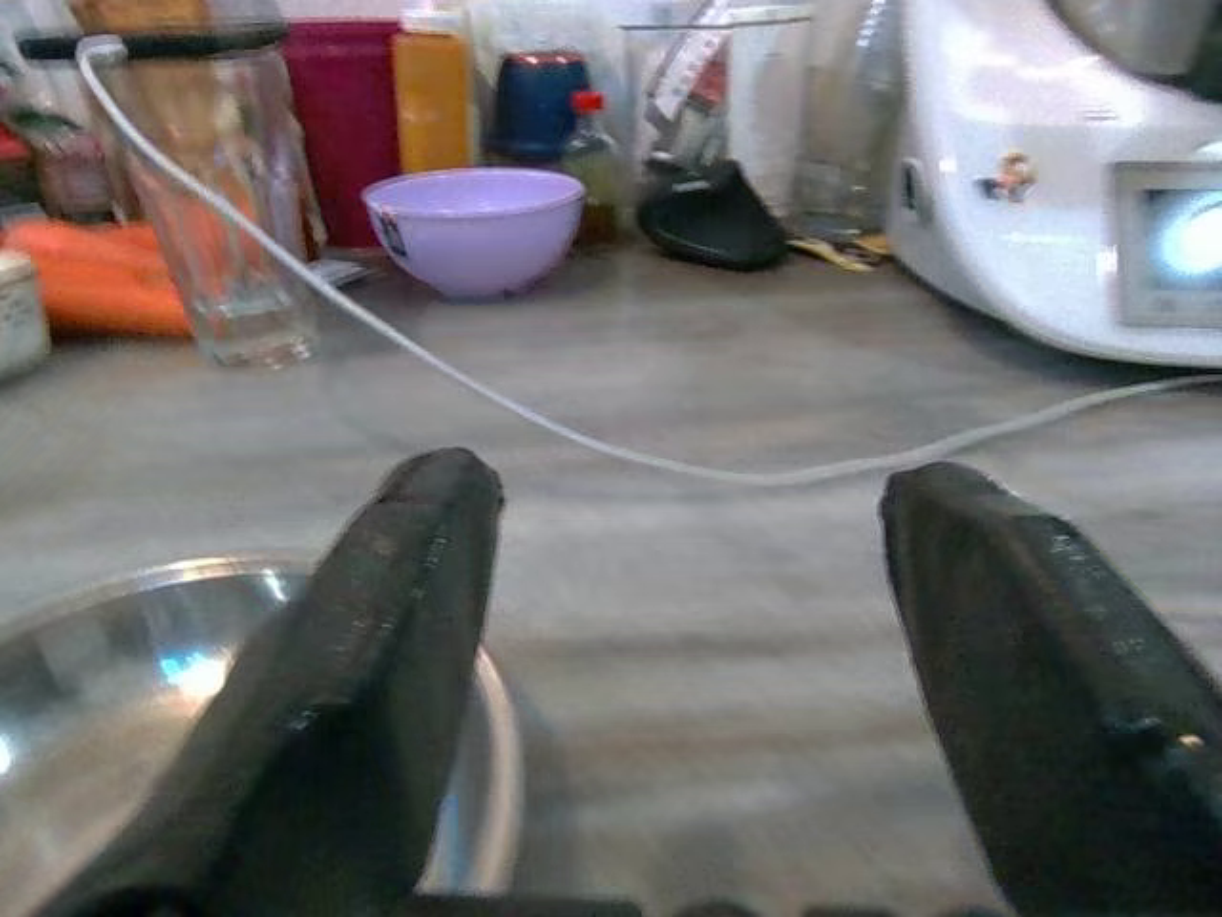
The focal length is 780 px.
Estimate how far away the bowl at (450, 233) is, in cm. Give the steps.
True size ~ 11.5 cm
Endpoints: (377, 233), (573, 233)
Size in pixels = 573 - 377 = 196 px
Depth = focal length * true size / size in pixels = 780 * 11.5 / 196 = 45.8 cm
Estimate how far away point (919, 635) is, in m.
0.094
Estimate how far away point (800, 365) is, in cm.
37.6
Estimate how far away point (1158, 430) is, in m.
0.312
